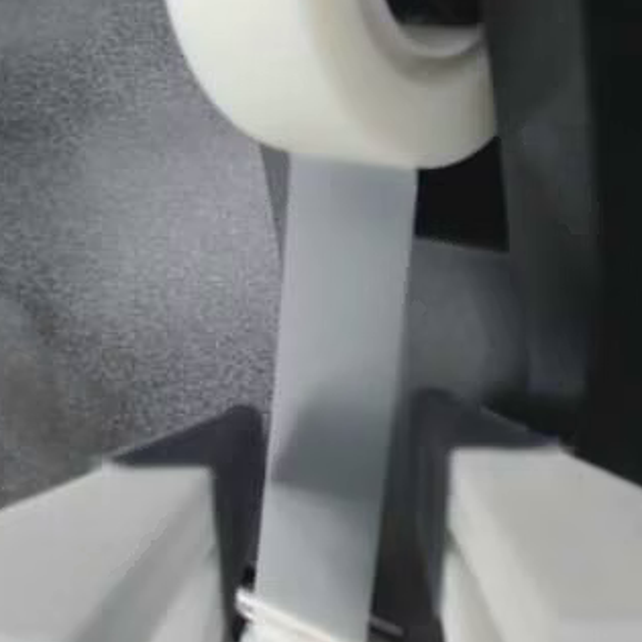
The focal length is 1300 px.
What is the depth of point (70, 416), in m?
0.308
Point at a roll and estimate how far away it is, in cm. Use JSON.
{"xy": [290, 35], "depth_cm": 13.0}
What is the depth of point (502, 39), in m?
0.146
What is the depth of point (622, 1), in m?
0.141
